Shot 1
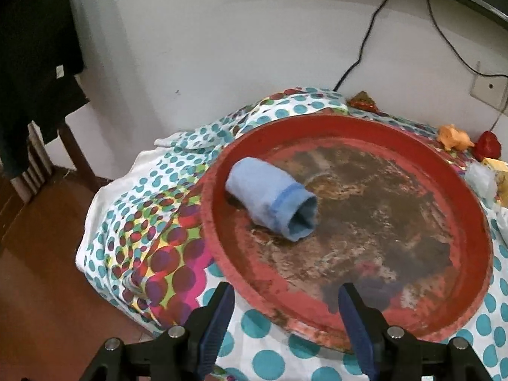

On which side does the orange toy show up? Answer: right
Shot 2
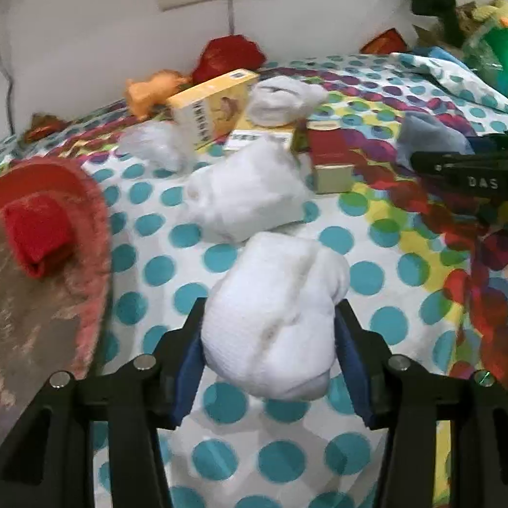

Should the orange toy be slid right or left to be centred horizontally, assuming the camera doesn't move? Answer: right
